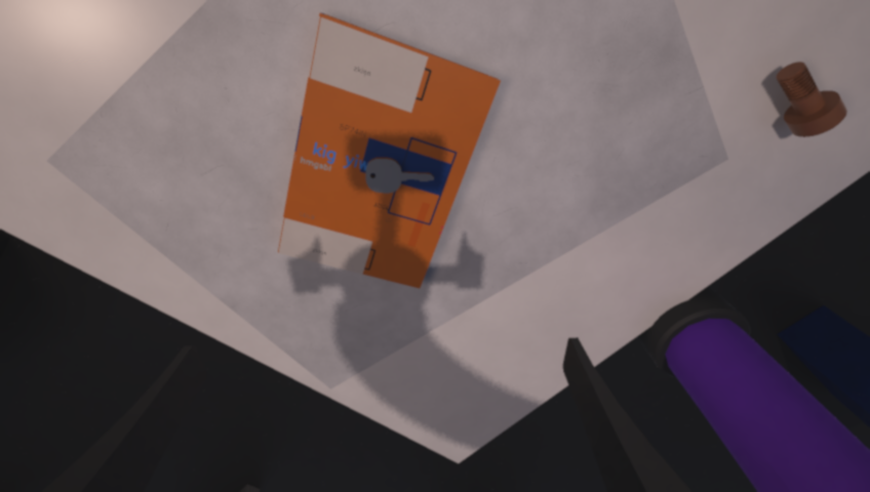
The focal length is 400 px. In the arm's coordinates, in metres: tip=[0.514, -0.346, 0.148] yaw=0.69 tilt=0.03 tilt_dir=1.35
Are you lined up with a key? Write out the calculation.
Key: pixel (390, 175)
Spot straight below the gripper: (402, 157)
Gap right in the picture ≈ -0.009 m
Gap up in the picture ≈ -0.013 m
Picture right, in the arm's axes = (cos(yaw), sin(yaw)) = (cos(0.69), sin(0.69)) = (0.771, 0.637)
Picture up, in the arm's axes = (-sin(yaw), cos(yaw)) = (-0.637, 0.771)
Move = gap right · picture right + gap up · picture up = -0.009 · (0.771, 0.637) + (-0.013) · (-0.637, 0.771) = (0.001, -0.016) m
Target = tip + move = (0.514, -0.346) + (0.001, -0.016) = (0.515, -0.362) m
Length of the move = √(0.001² + (-0.016)²) = 0.016 m
Lined up (within 0.02 m)? 0.016 < 0.02, so yes
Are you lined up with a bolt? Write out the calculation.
Bolt: pixel (808, 103)
Spot straight below the gripper: (402, 157)
Gap right in the picture ≈ 0.279 m
Gap up in the picture ≈ 0.035 m
Picture right, in the arm's axes = (cos(yaw), sin(yaw)) = (cos(0.69), sin(0.69)) = (0.771, 0.637)
Picture up, in the arm's axes = (-sin(yaw), cos(yaw)) = (-0.637, 0.771)
Move = gap right · picture right + gap up · picture up = 0.279 · (0.771, 0.637) + 0.035 · (-0.637, 0.771) = (0.193, 0.205) m
Target = tip + move = (0.514, -0.346) + (0.193, 0.205) = (0.707, -0.141) m
Length of the move = √(0.193² + 0.205²) = 0.282 m
Lined up (within 0.02 m)? 0.282 ≥ 0.02, so no
